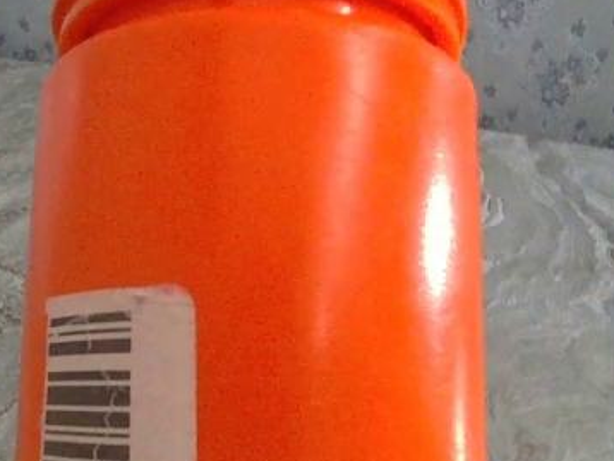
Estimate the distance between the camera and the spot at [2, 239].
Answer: The spot at [2, 239] lies at roughly 0.360 m from the camera.
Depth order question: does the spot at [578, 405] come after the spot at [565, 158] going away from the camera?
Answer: No.
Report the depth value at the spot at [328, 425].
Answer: The spot at [328, 425] sits 0.055 m from the camera.
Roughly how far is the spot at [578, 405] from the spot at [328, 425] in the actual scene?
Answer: A string stretched from the spot at [578, 405] to the spot at [328, 425] would measure 0.294 m.
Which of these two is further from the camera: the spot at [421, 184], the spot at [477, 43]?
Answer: Depth comparison of the spot at [421, 184] and the spot at [477, 43]: the farther is the spot at [477, 43].
